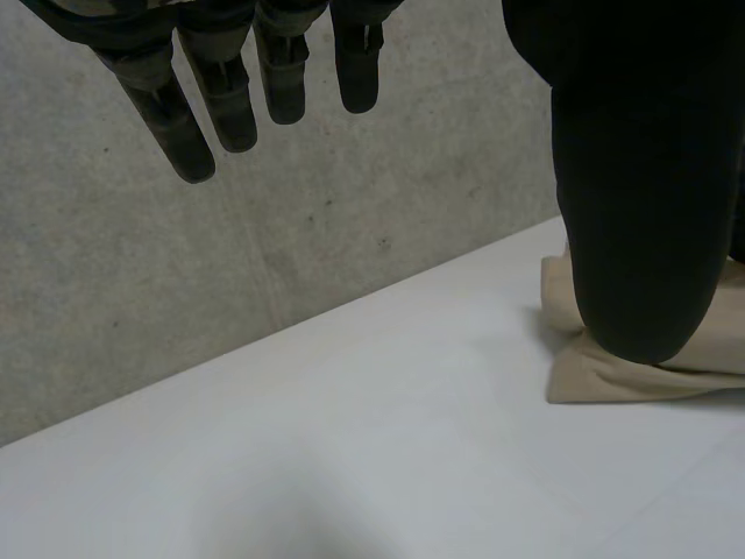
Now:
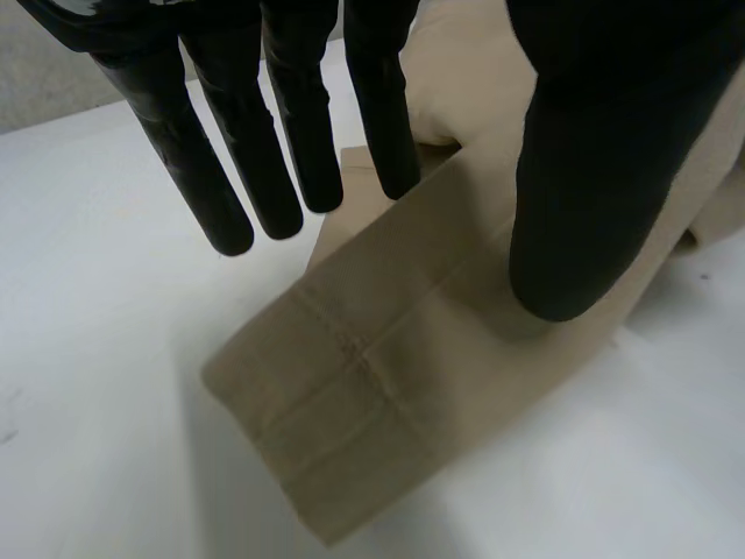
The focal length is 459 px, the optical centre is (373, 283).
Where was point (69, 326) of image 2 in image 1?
out of view
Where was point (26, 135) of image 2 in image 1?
[55, 437]
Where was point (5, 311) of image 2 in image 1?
out of view
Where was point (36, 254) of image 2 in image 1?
out of view
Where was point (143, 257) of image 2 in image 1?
out of view
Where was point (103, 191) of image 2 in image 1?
[132, 540]
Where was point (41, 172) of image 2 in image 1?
[67, 503]
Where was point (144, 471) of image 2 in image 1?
out of view
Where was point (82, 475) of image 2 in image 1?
out of view
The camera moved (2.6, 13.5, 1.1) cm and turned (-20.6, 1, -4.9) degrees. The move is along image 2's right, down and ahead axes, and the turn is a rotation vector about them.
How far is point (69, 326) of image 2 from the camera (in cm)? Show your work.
Same point in image 1: out of view, so can't triangulate
Estimated depth ~ 29.3 cm
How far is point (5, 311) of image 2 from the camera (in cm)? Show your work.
Same point in image 1: out of view, so can't triangulate
Estimated depth ~ 30.3 cm
